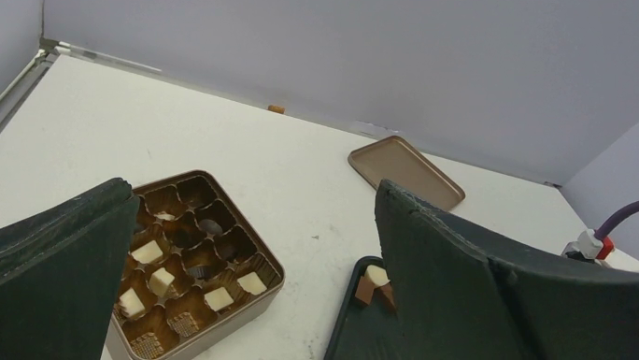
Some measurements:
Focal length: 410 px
Tell me whether the black tray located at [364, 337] is left or right of the end effector. Tell me briefly.
Answer:
right
how far forward along the approach axis is the black tray relative to the finger tips
Tell me briefly.
Answer:
About 4.4cm.
